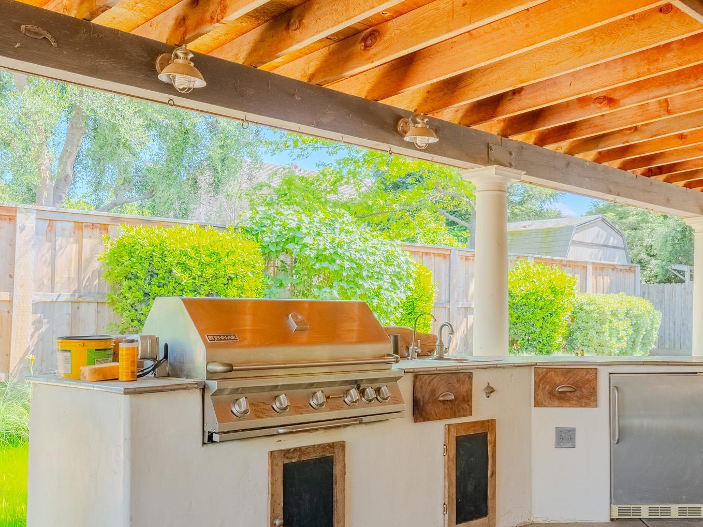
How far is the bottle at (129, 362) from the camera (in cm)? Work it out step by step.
Opposite edges: (129, 339), (127, 381)
Physical size ≈ 15.9 cm
Size in pixels = √((129 − 127)² + (381 − 339)²) = 42 px
Focal length ≈ 790 px
Depth = focal length × physical size ÷ size in pixels = 790 × 15.9 ÷ 42 = 299.1 cm
